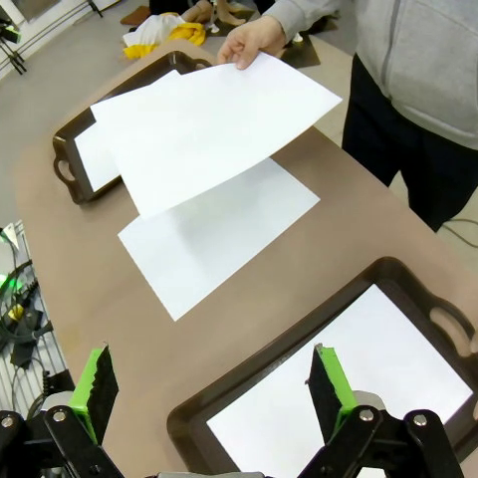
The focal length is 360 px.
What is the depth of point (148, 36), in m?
2.201
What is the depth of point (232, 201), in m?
0.592
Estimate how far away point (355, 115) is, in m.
0.765
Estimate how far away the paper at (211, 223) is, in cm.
60.1
